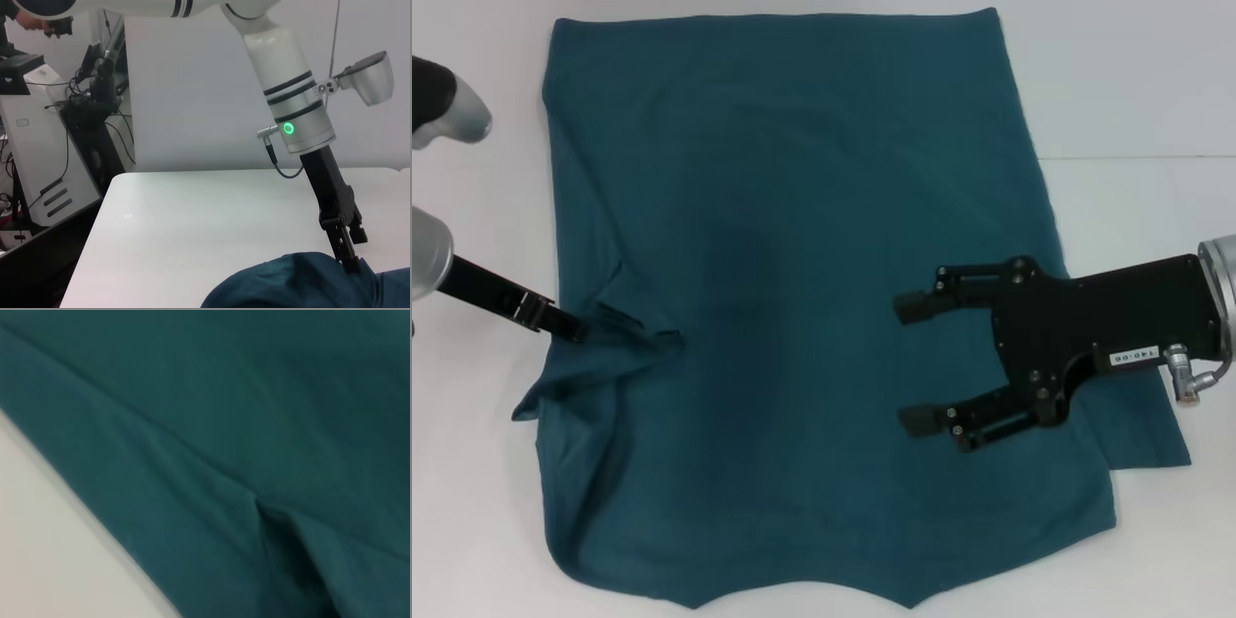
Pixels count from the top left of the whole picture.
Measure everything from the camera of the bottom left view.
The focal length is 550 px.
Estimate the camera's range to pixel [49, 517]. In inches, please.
10.1 in.
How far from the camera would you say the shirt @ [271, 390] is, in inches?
11.7 in.
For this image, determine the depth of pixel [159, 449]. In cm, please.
27.6 cm.
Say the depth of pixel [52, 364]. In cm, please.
29.4 cm.
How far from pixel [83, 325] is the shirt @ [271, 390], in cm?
11.1 cm.
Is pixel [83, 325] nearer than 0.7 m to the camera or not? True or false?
True.
